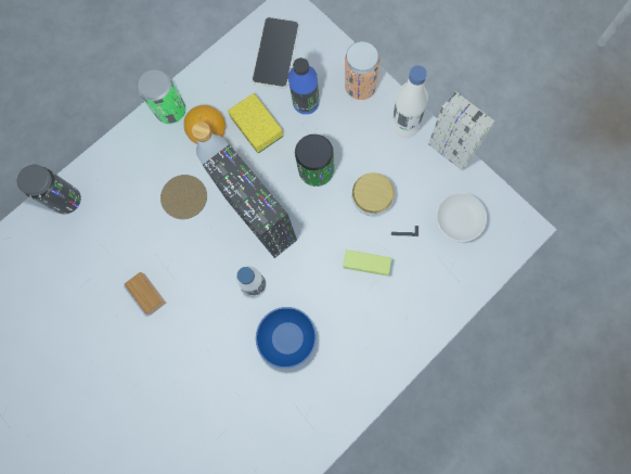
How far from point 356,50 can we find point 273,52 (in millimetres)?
222

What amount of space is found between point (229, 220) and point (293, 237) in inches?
5.87

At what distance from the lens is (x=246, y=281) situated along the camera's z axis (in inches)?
42.94

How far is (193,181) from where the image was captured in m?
1.266

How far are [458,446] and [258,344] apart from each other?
0.918 metres

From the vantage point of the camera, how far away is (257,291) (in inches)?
45.74

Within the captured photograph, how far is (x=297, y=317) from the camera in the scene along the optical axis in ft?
3.884

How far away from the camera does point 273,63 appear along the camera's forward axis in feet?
4.300

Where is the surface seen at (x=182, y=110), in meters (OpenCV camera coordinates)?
(-0.274, -0.262, 1.280)

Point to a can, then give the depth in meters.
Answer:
[161,95], 1.182 meters

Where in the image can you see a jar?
(361,71)

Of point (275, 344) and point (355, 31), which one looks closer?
point (275, 344)

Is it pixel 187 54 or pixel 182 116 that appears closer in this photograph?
pixel 182 116

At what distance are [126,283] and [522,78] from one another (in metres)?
1.486

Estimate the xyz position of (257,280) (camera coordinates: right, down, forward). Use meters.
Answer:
(-0.105, 0.078, 1.119)

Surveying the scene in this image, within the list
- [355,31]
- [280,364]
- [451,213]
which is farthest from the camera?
[355,31]

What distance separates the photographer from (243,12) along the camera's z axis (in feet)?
6.967

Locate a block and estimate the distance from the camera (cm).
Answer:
(366, 263), 119.0 cm

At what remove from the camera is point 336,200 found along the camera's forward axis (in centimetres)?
124.8

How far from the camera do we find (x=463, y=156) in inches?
46.73

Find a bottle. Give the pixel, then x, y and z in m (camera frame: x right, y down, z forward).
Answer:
(304, 87), at (-0.022, -0.288, 1.174)
